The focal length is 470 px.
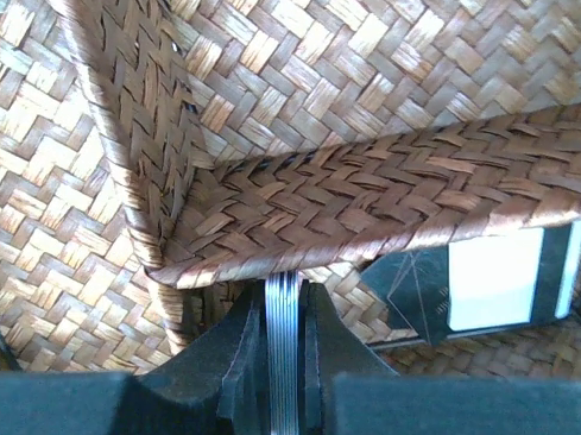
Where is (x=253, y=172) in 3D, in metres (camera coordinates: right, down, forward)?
(-0.013, -0.015, 0.161)

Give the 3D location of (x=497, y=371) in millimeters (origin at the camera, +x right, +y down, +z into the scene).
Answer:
(89, 66, 194)

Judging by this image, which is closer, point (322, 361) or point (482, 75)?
point (322, 361)

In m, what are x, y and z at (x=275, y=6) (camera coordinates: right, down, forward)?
(-0.005, -0.068, 0.153)

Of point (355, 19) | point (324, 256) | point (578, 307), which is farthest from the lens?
point (578, 307)

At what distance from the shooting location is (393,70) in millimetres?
162

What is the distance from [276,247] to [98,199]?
96 millimetres

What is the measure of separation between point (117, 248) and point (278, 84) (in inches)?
3.62

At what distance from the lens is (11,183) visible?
178 mm

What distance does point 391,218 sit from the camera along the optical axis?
120 millimetres

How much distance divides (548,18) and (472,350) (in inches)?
5.39

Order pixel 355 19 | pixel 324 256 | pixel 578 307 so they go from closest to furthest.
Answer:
pixel 324 256
pixel 355 19
pixel 578 307

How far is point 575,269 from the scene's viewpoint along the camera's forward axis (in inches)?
7.67

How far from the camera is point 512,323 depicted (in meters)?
0.207

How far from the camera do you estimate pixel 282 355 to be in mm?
117

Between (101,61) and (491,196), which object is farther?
(491,196)

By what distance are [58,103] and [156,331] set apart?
0.333 feet

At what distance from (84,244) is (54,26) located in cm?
8.0

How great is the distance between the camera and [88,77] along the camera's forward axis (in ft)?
0.308

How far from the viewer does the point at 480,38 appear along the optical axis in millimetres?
158

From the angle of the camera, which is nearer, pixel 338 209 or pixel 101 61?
pixel 101 61

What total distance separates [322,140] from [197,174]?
0.047 m

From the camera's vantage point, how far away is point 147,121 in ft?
0.392
